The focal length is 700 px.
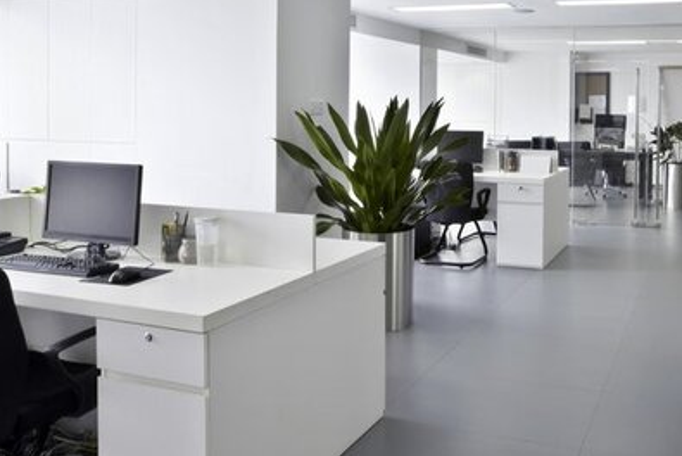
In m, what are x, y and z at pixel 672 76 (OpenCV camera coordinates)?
(5.74, -2.59, 11.15)

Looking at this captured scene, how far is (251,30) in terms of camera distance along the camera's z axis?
16.7 ft

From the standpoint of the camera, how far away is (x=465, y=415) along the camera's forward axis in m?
3.55

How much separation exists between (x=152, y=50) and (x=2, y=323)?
345cm

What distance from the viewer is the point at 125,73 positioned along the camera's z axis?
19.1 ft

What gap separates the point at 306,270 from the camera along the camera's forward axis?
9.94 feet

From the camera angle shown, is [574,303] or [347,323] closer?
[347,323]

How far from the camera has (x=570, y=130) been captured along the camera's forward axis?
8.67 m

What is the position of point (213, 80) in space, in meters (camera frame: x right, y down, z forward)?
(-0.90, -1.11, 5.30)

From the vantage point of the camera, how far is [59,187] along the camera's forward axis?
3537 millimetres

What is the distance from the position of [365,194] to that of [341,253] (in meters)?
1.64

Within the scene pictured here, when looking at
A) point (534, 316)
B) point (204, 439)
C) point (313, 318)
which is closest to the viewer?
point (204, 439)

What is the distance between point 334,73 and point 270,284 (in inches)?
127

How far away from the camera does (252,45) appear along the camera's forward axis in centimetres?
508

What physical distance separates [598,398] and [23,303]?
8.76ft

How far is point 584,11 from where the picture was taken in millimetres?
7167

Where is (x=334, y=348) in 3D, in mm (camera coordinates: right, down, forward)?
(-4, 488, 3125)

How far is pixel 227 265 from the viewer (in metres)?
3.24

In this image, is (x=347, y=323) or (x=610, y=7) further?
(x=610, y=7)

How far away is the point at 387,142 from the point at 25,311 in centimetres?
221

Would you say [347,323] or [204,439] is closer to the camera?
[204,439]

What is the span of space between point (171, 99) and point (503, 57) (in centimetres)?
668

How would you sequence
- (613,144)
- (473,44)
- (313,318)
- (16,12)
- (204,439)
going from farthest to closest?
(473,44) > (613,144) > (16,12) > (313,318) > (204,439)
